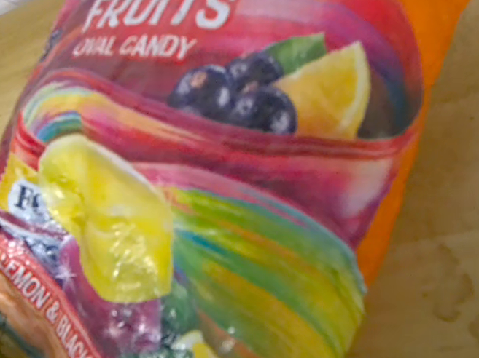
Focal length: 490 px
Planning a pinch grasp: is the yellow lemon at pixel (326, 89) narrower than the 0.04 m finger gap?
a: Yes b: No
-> a
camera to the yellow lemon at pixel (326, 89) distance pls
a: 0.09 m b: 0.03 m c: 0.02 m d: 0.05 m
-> a
